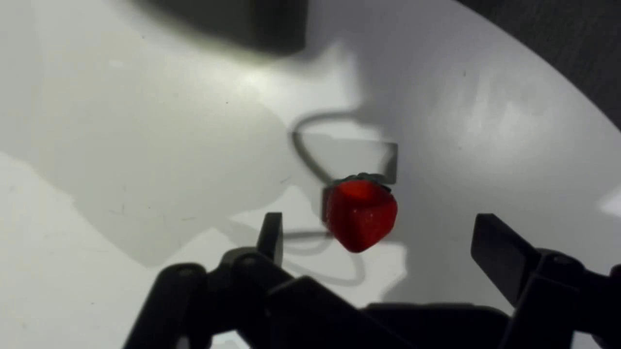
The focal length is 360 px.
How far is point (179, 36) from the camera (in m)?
0.24
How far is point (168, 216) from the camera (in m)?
0.28
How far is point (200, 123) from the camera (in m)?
0.26
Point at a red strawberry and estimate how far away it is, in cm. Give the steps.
Pixel: (361, 205)
Opposite edges: (338, 183), (380, 239)
Span in pixels = √((380 - 338)² + (239 - 183)²) = 70 px
Actual span ≈ 4.6 cm
Distance from the camera = focal length × actual span / span in pixels = 360 × 4.6 / 70 = 23.7 cm
